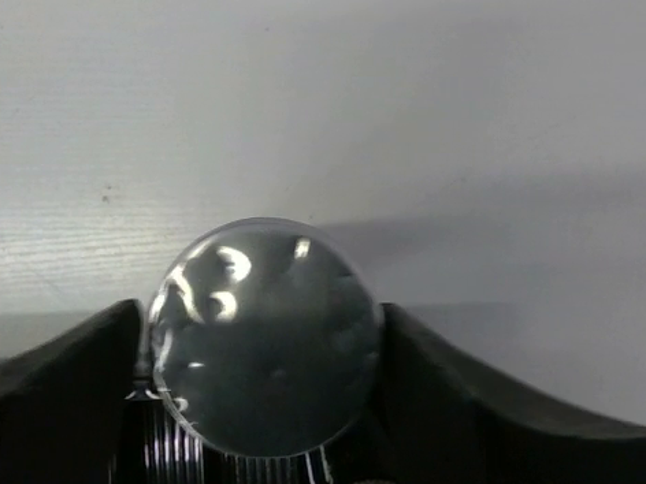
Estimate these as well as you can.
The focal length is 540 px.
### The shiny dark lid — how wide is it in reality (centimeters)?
5.4 cm

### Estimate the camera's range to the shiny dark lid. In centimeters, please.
12.1 cm

